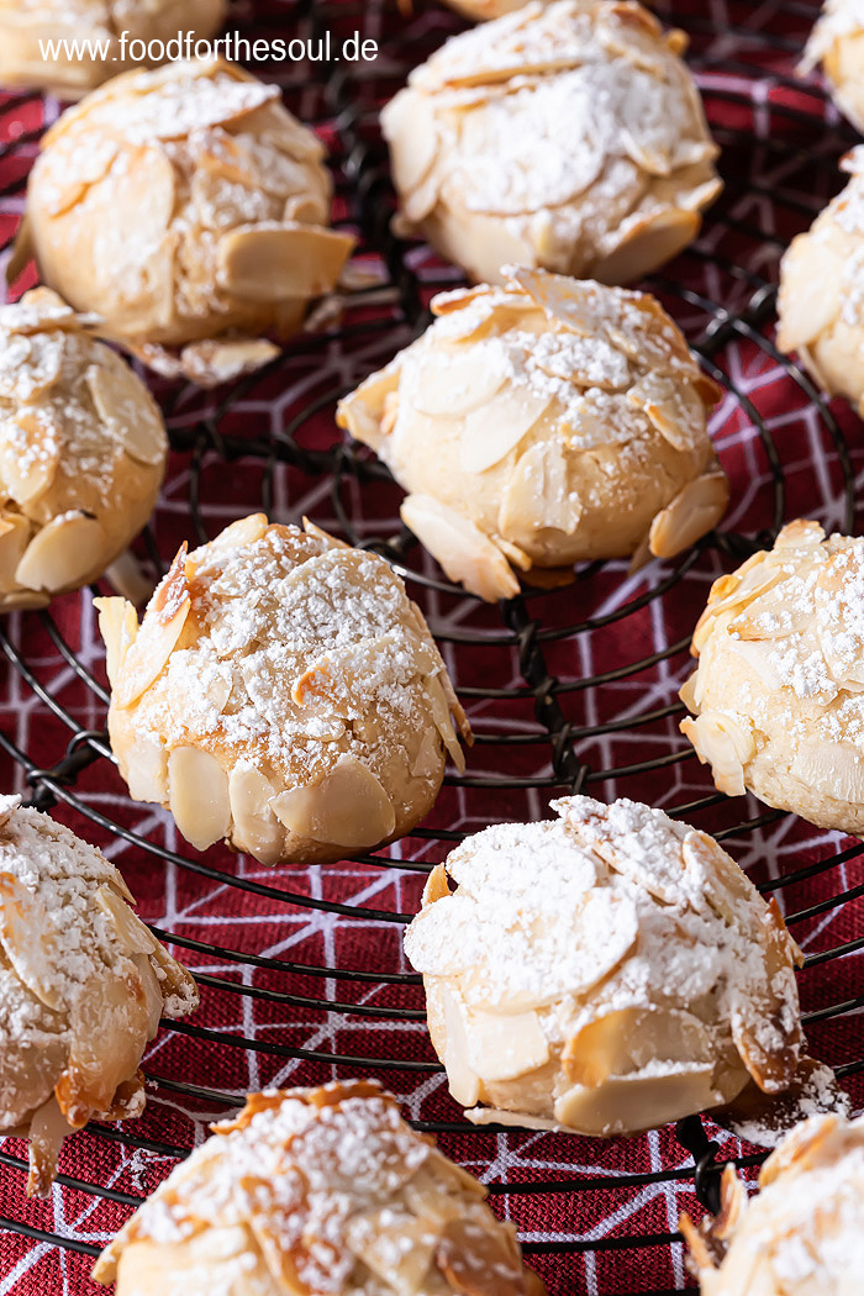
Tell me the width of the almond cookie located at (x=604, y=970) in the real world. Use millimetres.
about 38 millimetres
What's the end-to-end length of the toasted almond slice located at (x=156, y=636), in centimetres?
about 1.9 centimetres
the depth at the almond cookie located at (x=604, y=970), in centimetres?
about 20.9 centimetres
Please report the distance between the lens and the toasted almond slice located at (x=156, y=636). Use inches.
about 9.3 inches
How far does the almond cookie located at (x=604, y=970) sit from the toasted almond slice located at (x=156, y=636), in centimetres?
about 6.2 centimetres
